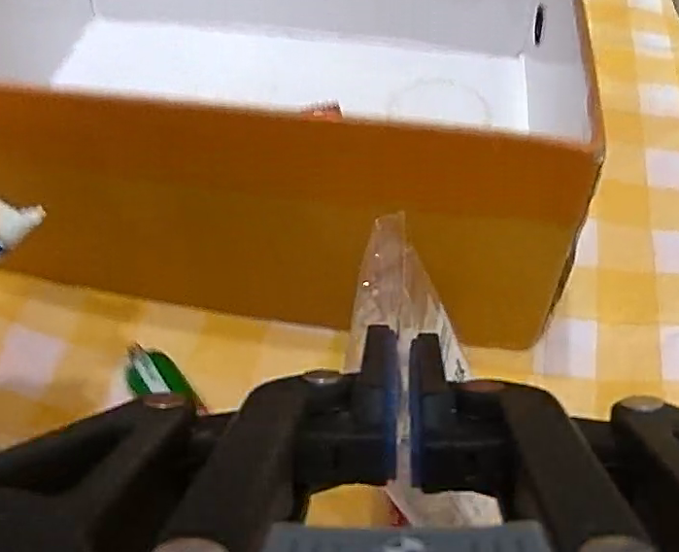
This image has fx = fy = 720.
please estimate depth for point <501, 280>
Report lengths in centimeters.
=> 26.3 cm
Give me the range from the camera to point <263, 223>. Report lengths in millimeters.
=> 260 mm
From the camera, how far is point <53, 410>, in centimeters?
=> 28.2 cm
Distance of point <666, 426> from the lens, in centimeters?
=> 8.2 cm
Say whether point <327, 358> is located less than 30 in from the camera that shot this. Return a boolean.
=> true
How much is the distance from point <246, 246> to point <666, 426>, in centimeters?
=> 20.6 cm
